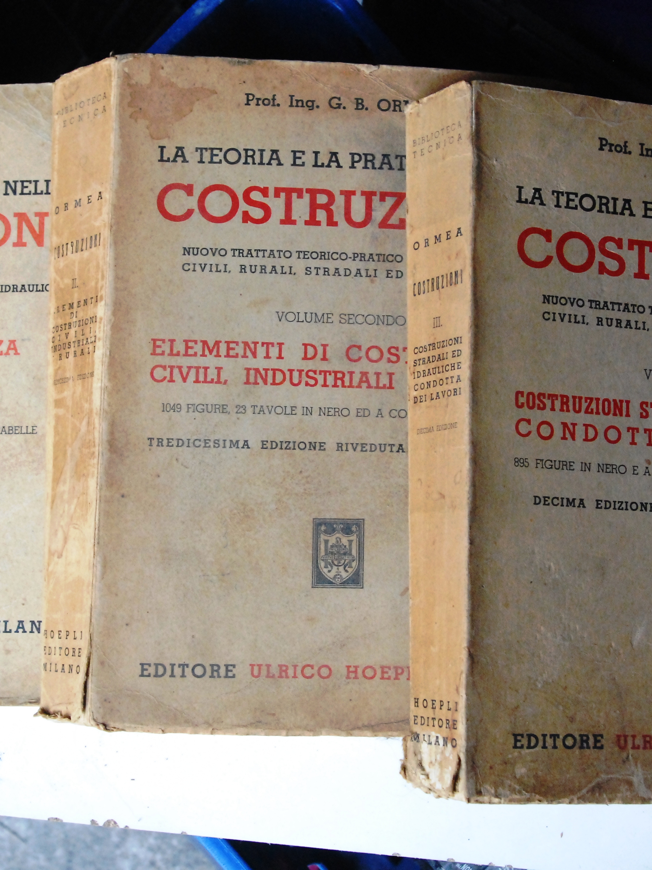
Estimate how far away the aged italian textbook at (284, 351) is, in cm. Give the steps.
Edges: (264, 62), (234, 732)
Actual size ≈ 25.5 cm
Size in pixels = √((264 − 234)² + (732 − 62)²) = 671 px
Focal length ≈ 1410 px
Depth = focal length × actual size / size in pixels = 1410 × 25.5 / 671 = 53.6 cm
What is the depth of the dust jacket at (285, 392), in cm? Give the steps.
Edges: (264, 59), (234, 733)
Actual size ≈ 25.6 cm
Size in pixels = √((264 − 234)² + (733 − 59)²) = 675 px
Depth = focal length × actual size / size in pixels = 1410 × 25.6 / 675 = 53.5 cm
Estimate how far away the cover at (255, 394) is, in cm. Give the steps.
Edges: (264, 61), (233, 732)
Actual size ≈ 25.6 cm
Size in pixels = √((264 − 233)² + (732 − 61)²) = 672 px
Depth = focal length × actual size / size in pixels = 1410 × 25.6 / 672 = 53.7 cm
